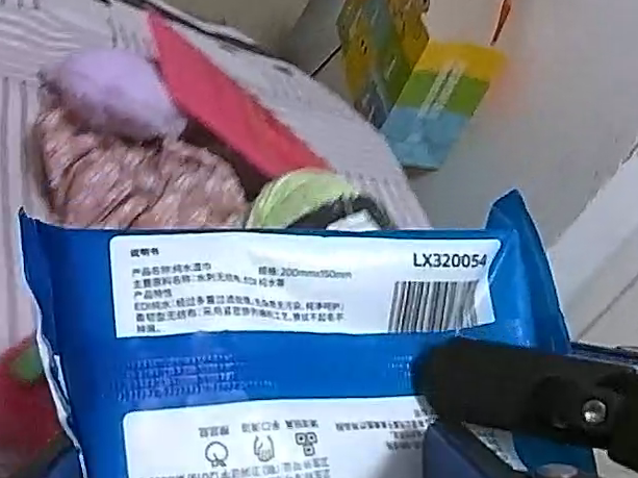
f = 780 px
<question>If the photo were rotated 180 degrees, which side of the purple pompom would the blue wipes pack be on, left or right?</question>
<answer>left</answer>
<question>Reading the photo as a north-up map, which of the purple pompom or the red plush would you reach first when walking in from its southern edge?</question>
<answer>the red plush</answer>
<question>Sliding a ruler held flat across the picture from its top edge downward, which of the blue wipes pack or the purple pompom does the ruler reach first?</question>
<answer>the purple pompom</answer>
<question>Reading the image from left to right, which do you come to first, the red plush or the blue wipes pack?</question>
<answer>the red plush</answer>
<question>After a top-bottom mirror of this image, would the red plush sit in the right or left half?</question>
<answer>left</answer>
